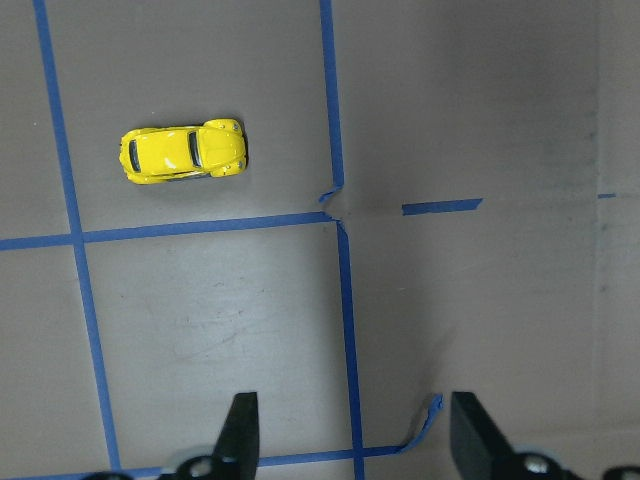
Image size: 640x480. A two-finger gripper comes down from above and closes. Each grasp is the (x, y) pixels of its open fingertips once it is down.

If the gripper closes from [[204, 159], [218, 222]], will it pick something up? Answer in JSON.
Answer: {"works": false, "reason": "finger_hits_object"}

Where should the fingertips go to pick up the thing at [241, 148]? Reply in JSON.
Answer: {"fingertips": [[180, 116], [191, 191]]}

